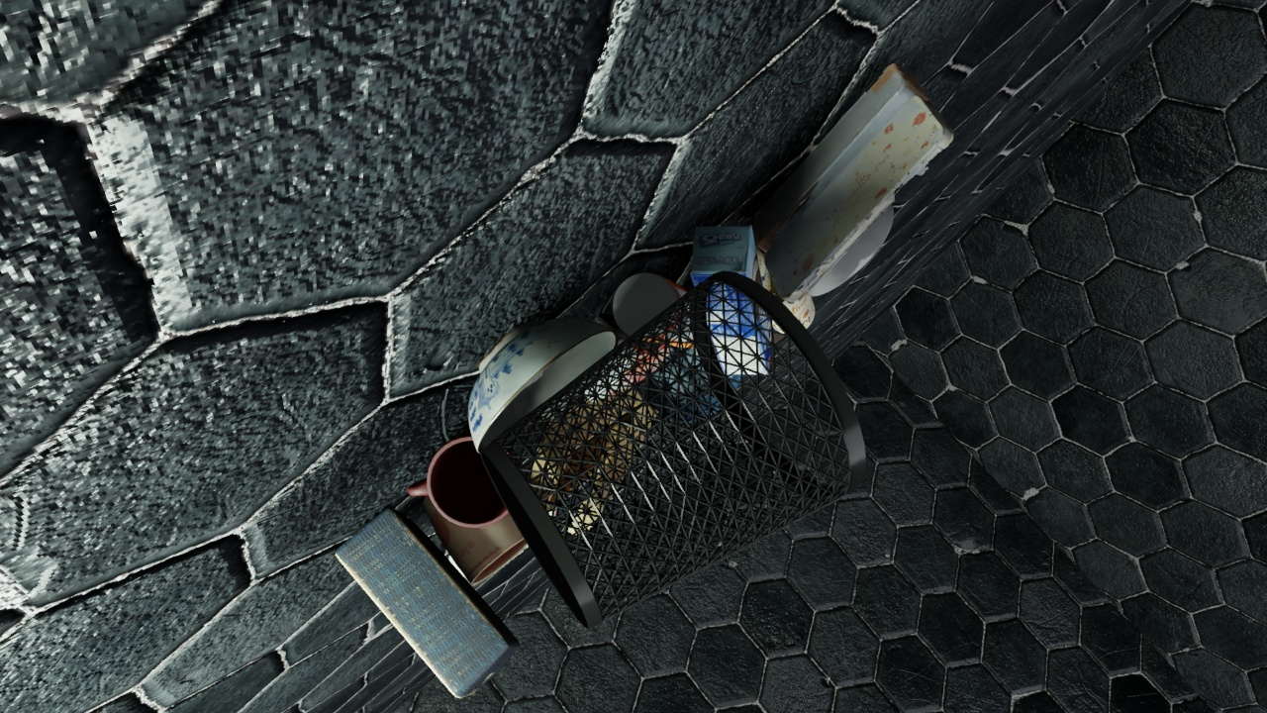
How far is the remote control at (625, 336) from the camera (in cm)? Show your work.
Edges: (601, 313), (646, 344)
Physical size across the line of sight ≈ 5.5 cm
Apparent size = √((646 - 601)² + (344 - 313)²) = 55 px
Focal length ≈ 910 px
Distance from the camera = focal length × physical size / apparent size = 910 × 5.5 / 55 = 91.0 cm
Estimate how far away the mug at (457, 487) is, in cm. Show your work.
Edges: (444, 445), (484, 524)
Physical size across the line of sight ≈ 8.6 cm
Apparent size = √((484 - 444)² + (524 - 445)²) = 89 px
Distance from the camera = focal length × physical size / apparent size = 910 × 8.6 / 89 = 87.9 cm
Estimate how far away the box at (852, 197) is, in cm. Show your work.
Edges: (929, 106), (771, 285)
Physical size across the line of sight ≈ 22.9 cm
Apparent size = √((929 - 771)² + (285 - 106)²) = 239 px
Distance from the camera = focal length × physical size / apparent size = 910 × 22.9 / 239 = 87.2 cm
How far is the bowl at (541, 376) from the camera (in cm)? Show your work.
Edges: (469, 432), (610, 329)
Physical size across the line of sight ≈ 14.5 cm
Apparent size = √((610 - 469)² + (432 - 329)²) = 175 px
Distance from the camera = focal length × physical size / apparent size = 910 × 14.5 / 175 = 75.4 cm
